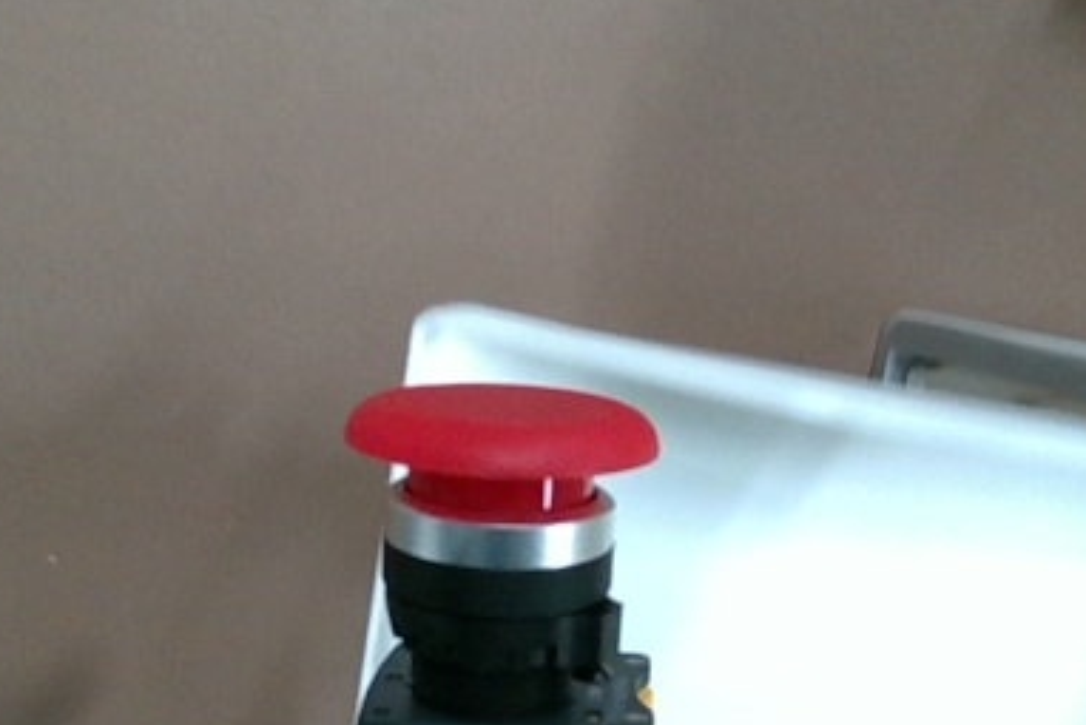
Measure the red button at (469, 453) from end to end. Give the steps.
True size ≈ 3.7 cm
Edges: (365, 453), (655, 453)
Apparent size = 655 − 365 = 290 px
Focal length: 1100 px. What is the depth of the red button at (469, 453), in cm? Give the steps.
Distance = focal length × true size / apparent size = 1100 × 3.7 / 290 = 14.0 cm
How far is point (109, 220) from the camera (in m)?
0.35
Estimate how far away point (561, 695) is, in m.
0.14
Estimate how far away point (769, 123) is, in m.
0.36
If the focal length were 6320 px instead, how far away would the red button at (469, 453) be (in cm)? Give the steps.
Distance = focal length × true size / apparent size = 6320 × 3.7 / 290 = 80.6 cm
